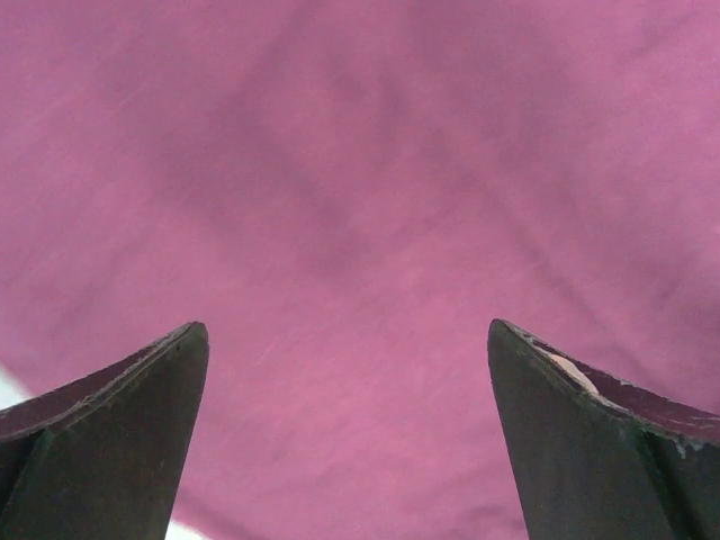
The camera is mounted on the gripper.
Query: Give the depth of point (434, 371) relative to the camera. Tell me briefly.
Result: The depth of point (434, 371) is 10.0in.
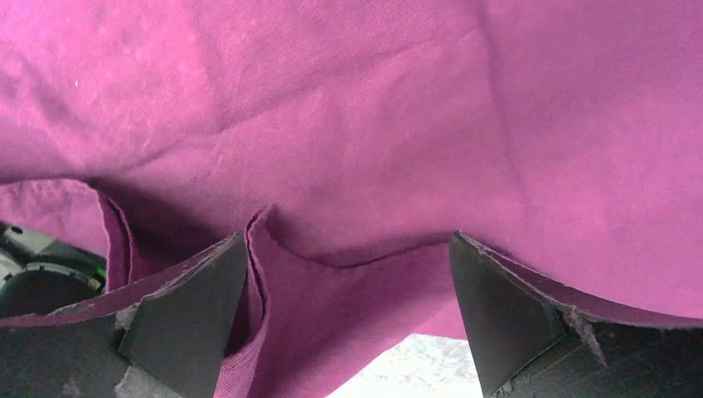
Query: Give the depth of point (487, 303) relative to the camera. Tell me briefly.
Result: The depth of point (487, 303) is 4.2in.
